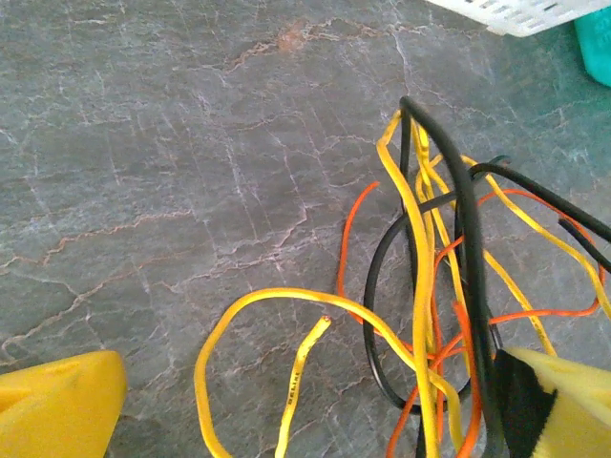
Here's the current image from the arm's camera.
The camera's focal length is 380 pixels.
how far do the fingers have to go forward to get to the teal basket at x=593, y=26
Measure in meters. 0.230
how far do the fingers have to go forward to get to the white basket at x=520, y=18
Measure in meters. 0.165
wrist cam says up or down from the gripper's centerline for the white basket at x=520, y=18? up
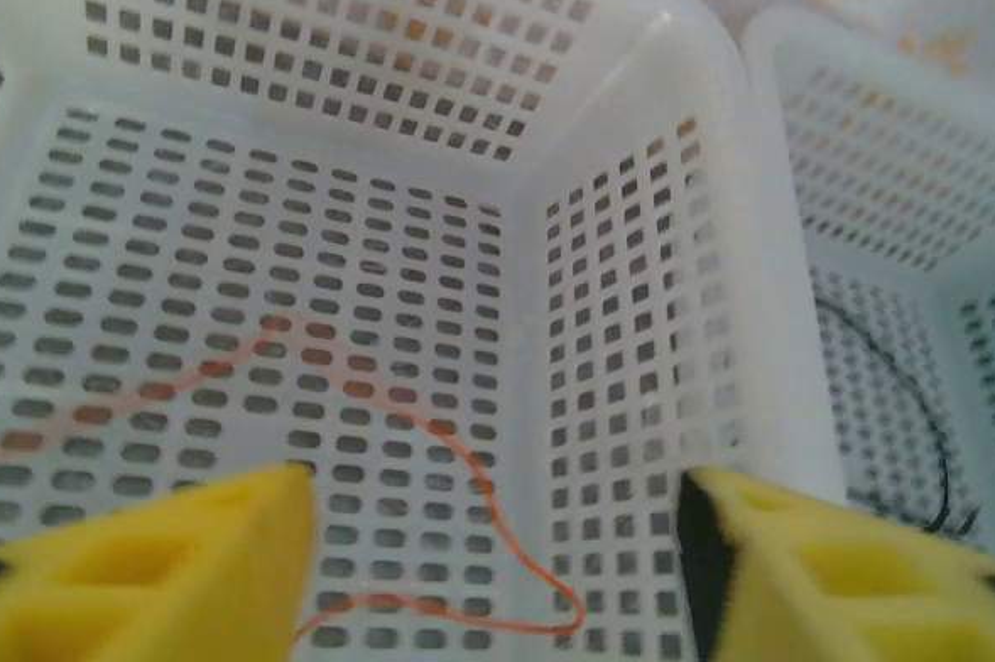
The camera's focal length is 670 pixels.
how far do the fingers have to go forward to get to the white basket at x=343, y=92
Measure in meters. 0.187
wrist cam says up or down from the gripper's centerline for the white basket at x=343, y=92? up
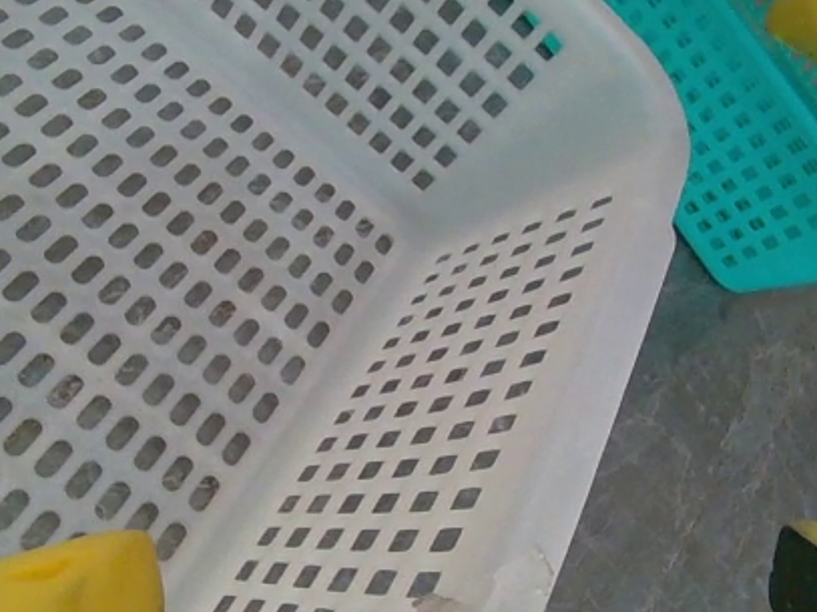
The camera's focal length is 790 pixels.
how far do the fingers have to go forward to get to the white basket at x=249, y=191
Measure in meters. 0.188
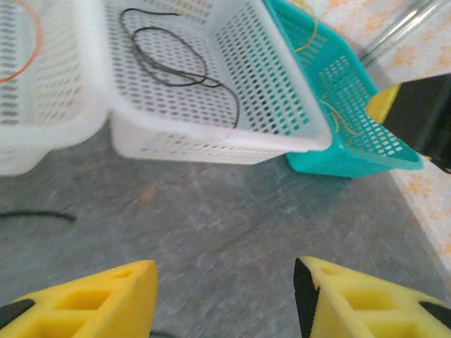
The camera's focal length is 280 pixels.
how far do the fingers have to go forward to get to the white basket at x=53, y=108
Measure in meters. 0.142
